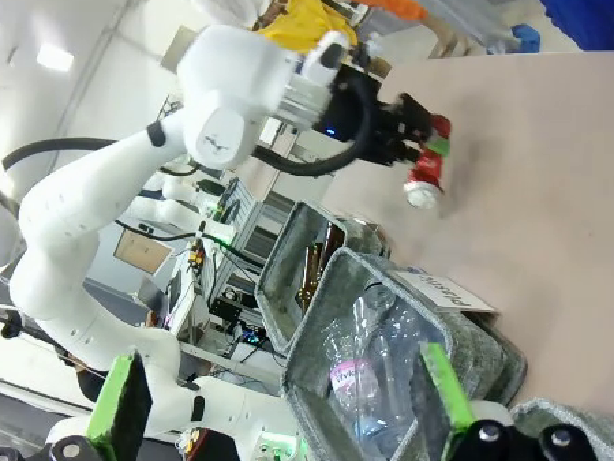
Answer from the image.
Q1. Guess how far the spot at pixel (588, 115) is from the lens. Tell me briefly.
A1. About 18.4 inches from the camera.

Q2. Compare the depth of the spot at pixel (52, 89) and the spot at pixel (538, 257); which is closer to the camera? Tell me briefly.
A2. It looks like the spot at pixel (538, 257) is nearer.

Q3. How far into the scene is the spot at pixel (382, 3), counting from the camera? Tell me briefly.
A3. I'd estimate 99.8 inches.

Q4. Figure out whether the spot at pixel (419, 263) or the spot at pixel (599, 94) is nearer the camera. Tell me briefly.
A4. The spot at pixel (599, 94), it seems.

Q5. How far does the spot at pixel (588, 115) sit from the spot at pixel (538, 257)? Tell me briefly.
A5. My estimate is 6.5 inches.

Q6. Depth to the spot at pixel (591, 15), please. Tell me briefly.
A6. Around 20.2 inches.

